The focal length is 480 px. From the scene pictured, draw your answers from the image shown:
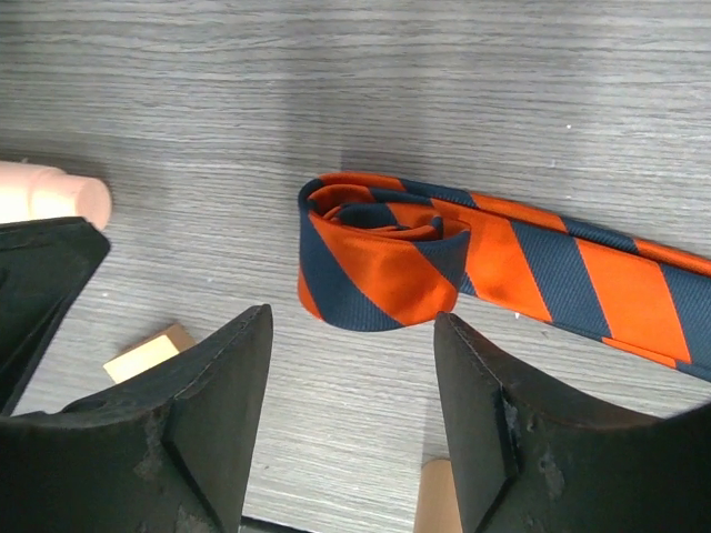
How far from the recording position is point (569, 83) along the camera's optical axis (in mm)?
165

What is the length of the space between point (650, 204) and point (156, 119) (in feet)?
0.66

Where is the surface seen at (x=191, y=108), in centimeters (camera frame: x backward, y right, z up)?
(-19.9, -6.8, 6.6)

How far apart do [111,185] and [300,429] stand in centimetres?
15.6

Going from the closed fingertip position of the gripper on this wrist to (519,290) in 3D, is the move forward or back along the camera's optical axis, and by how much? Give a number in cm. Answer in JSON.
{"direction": "forward", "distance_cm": 3.8}

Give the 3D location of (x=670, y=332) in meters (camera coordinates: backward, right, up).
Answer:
(-0.180, 0.120, -0.025)

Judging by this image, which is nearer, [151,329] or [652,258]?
[652,258]

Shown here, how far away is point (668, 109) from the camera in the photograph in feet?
0.53

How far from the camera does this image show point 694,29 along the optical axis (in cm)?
15.1

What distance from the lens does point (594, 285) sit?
18.1 cm

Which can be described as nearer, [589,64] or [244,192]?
[589,64]

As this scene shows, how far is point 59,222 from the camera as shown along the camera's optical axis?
6.40 inches

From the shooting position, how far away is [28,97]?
21.4 cm

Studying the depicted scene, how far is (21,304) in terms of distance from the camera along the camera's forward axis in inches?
6.01

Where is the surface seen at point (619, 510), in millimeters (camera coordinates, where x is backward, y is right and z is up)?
(-51, 29, -26)

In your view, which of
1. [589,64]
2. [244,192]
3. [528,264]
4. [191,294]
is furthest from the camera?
[191,294]

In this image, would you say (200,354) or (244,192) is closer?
(200,354)

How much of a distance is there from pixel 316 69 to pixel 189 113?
2.31 inches

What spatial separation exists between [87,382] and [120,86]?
0.18 m

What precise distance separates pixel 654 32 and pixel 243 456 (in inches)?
7.01

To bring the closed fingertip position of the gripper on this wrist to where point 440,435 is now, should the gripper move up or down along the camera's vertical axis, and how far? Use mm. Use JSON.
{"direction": "down", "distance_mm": 68}

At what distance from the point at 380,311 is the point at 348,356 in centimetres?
7.8

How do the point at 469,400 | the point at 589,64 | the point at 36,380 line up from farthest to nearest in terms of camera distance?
1. the point at 36,380
2. the point at 589,64
3. the point at 469,400

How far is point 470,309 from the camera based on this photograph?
20.9 cm

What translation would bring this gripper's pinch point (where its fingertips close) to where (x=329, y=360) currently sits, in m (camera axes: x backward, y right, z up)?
(-0.088, -0.011, -0.029)

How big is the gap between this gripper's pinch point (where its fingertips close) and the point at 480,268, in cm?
6.7

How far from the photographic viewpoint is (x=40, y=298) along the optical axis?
157 mm
